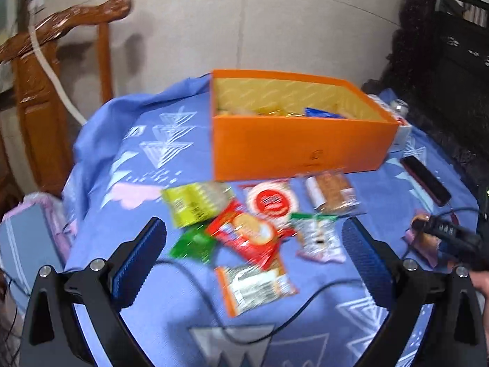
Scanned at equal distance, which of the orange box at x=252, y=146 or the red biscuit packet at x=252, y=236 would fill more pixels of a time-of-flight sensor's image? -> the orange box
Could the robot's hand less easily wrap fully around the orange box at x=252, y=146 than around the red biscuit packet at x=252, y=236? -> yes
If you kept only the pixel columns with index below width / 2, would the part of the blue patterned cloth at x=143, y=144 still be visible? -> yes
